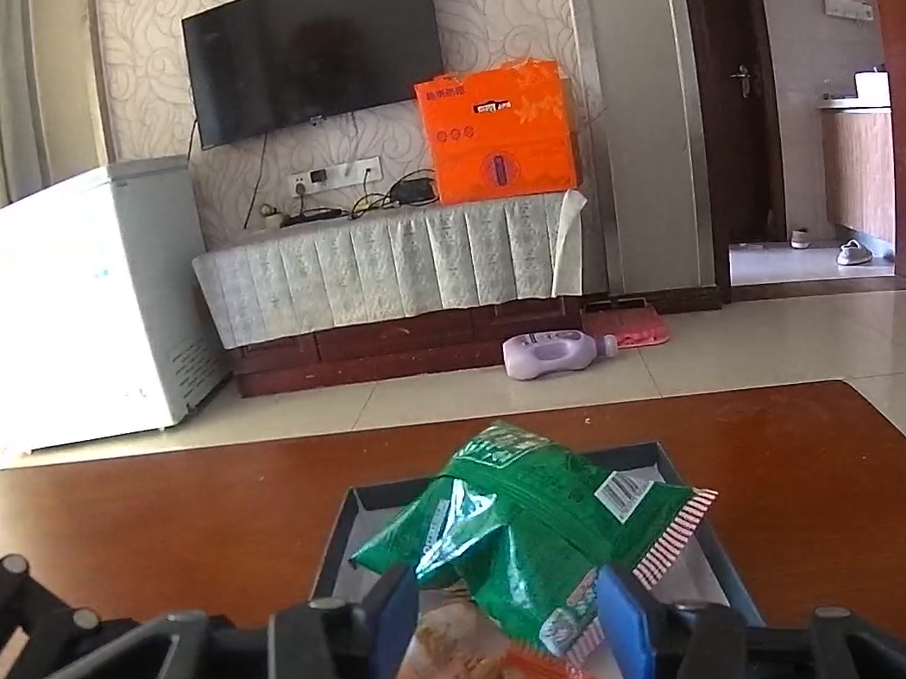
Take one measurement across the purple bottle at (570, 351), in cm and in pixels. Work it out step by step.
Actual size: about 34.1 cm
Edges: (504, 359), (616, 347)
Size in the image = sqrt((616 - 504)^2 + (359 - 347)^2) = 113 px
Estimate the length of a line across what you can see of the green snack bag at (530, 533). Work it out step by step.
Actual size: about 7.7 cm
Edges: (491, 617), (570, 451)
Size in the image = sqrt((570 - 491)^2 + (617 - 451)^2) = 184 px
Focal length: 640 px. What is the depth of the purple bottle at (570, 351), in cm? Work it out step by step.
Depth = focal length * actual size / size in the image = 640 * 34.1 / 113 = 193.1 cm
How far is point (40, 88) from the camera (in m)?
1.951
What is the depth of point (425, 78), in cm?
195.8
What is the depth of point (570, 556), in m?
0.234
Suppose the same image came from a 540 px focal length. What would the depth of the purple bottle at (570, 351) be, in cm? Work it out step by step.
Depth = focal length * actual size / size in the image = 540 * 34.1 / 113 = 163.0 cm
